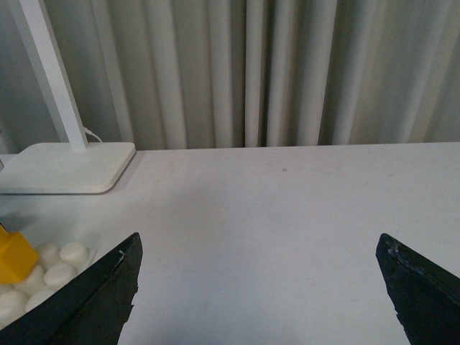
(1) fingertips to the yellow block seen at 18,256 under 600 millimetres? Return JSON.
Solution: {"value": true}
